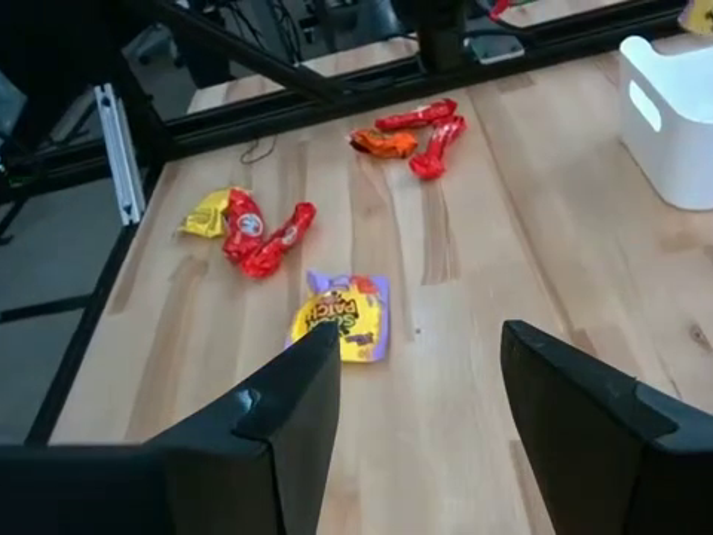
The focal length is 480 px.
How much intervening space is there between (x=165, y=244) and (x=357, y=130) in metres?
0.24

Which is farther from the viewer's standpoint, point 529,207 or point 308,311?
point 529,207

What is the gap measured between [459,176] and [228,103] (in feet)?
1.29

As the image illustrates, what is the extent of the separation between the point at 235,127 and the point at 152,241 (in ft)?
0.59

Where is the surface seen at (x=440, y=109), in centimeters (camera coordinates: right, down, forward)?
(8.7, -16.4, 49.5)

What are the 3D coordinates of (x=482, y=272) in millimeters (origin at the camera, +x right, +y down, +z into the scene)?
(94, 4, 356)

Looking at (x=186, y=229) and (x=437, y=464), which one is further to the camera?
(x=186, y=229)

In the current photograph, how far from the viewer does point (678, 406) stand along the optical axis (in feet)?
0.22

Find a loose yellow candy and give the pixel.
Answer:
(343, 315)

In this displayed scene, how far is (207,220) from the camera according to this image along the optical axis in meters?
0.48

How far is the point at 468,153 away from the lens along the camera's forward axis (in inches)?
18.04

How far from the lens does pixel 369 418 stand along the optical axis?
30.4 centimetres

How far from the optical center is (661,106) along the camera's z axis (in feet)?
1.03

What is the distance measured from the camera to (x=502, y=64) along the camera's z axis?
0.53 metres

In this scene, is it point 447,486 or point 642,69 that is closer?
point 447,486

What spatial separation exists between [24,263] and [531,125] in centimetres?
228.8

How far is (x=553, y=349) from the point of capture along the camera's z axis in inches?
3.44

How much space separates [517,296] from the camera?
0.33 meters
